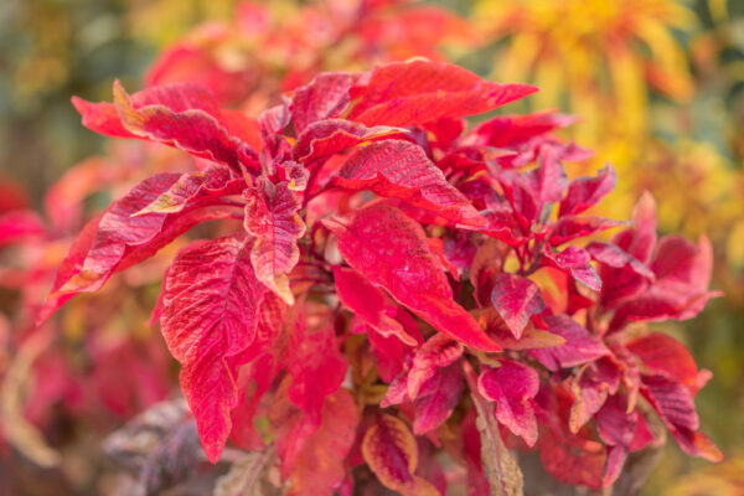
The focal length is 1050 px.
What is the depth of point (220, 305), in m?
0.509
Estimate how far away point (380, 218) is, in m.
0.535
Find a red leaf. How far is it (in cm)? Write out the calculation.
Position in the image: (210, 329)
Opposite edges: (210, 458), (215, 239)
Size in the image = sqrt((215 - 210)**2 + (458 - 239)**2) = 219 px
Physical size ~ 10.5 cm
Depth = focal length * physical size / size in the image = 1050 * 10.5 / 219 = 50.3 cm
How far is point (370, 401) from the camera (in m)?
0.608
